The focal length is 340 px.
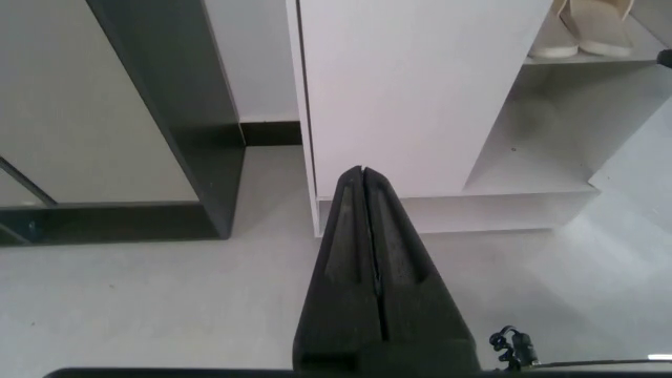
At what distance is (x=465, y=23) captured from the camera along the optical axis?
14.38 inches

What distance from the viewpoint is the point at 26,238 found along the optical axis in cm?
67.7

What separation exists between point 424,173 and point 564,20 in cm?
29.6

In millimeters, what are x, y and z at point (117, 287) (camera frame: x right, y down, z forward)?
(-425, 183, 664)

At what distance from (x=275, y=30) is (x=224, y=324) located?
559 millimetres

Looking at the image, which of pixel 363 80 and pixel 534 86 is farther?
pixel 534 86

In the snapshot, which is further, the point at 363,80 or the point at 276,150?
the point at 276,150

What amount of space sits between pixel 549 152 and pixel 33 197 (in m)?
0.918

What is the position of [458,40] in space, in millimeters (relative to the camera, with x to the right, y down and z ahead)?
(138, -171, 380)

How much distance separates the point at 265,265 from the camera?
68.6 centimetres

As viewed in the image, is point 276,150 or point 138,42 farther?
point 276,150

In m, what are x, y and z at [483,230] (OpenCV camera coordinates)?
(0.307, 0.076, 0.703)

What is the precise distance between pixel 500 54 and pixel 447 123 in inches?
4.33

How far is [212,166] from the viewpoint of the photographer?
64.3 cm

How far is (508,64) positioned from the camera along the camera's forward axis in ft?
1.334

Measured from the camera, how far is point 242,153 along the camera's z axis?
836mm

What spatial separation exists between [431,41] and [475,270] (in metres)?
0.473

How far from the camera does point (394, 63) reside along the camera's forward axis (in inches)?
15.78

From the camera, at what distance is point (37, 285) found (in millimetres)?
669

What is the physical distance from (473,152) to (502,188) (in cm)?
12.6

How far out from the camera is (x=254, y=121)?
0.827 meters
